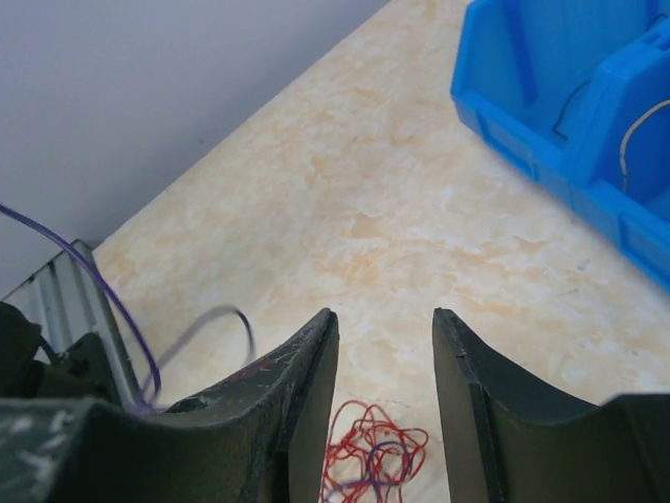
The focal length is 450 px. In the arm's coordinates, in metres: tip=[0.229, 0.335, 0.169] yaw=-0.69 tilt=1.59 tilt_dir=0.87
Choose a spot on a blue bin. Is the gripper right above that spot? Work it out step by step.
Blue bin: pixel (570, 63)
Going straight down, the gripper lands at: (489, 458)
Gap right in the image: about 0.124 m
Gap up in the image: about 0.310 m
Image right, in the arm's axes = (cos(yaw), sin(yaw)) = (cos(-0.69), sin(-0.69)) = (0.771, -0.637)
Image up, in the arm's axes = (-sin(yaw), cos(yaw)) = (0.637, 0.771)
Move = gap right * image right + gap up * image up = 0.124 * (0.771, -0.637) + 0.310 * (0.637, 0.771) = (0.293, 0.160) m
Target = tip + move = (0.229, 0.335) + (0.293, 0.160) = (0.522, 0.495) m
Distance to move = sqrt(0.293^2 + 0.160^2) = 0.334 m
Lined up (within 0.02 m)? 0.334 >= 0.02, so no
